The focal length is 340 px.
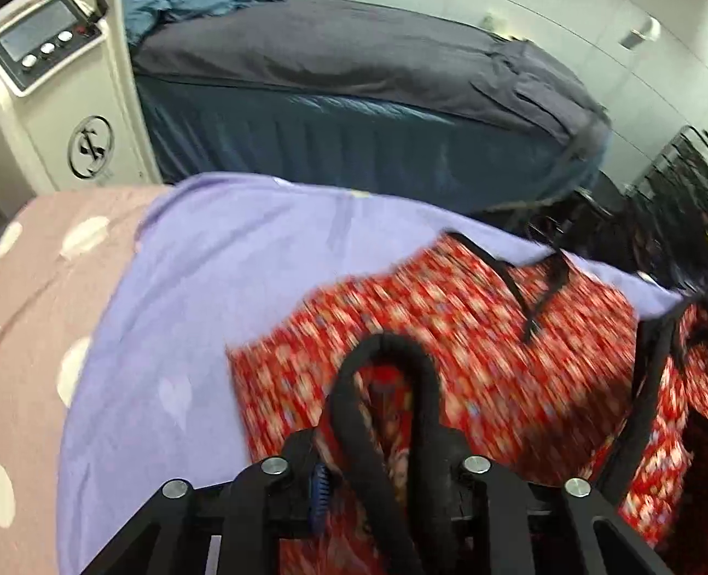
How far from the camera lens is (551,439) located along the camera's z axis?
0.185m

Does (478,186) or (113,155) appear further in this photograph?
(478,186)

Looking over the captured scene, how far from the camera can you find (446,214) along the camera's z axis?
363 mm

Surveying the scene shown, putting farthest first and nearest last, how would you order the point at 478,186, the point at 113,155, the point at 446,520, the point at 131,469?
the point at 478,186, the point at 113,155, the point at 131,469, the point at 446,520

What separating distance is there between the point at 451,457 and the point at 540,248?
0.360 metres

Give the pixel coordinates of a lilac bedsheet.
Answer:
[203,286]

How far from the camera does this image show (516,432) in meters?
0.190

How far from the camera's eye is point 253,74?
69.7cm

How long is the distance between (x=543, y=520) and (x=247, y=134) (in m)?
1.000

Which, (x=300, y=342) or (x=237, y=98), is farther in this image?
(x=237, y=98)

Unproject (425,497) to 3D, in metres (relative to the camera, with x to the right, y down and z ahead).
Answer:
(0.017, 0.052, 0.070)

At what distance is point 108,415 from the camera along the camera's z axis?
20.6 cm

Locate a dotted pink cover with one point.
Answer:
(11, 362)

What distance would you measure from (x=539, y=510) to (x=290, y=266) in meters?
0.277

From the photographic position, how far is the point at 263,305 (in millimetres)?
280

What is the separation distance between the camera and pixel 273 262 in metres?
0.305

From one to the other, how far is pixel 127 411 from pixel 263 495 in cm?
22.4

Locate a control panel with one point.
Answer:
[42,36]

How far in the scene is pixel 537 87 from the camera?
1.949 ft

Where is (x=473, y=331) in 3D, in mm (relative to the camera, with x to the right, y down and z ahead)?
(89, 32, 239)
